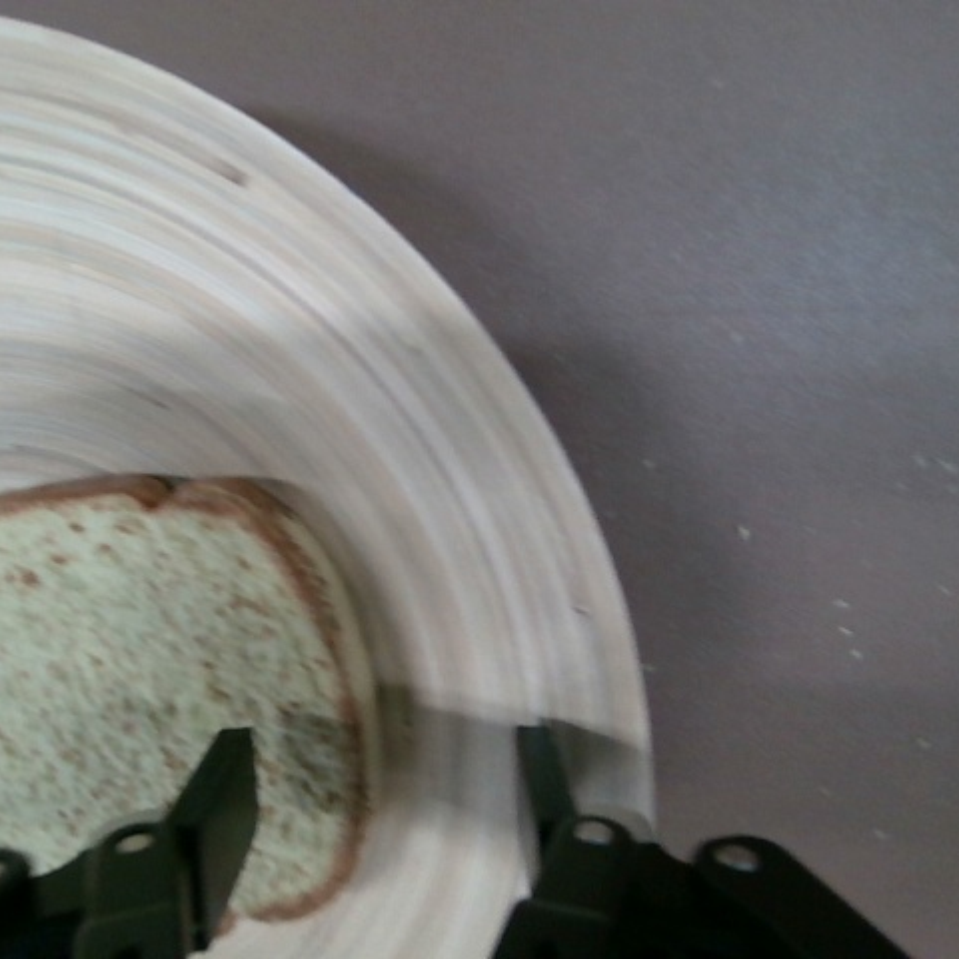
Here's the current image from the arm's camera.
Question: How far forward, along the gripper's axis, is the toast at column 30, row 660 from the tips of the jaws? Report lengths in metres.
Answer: 0.012 metres

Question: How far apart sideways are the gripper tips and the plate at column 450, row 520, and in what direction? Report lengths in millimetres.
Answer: right: 14 millimetres

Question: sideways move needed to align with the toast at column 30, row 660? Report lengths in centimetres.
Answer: left: 8.0 centimetres

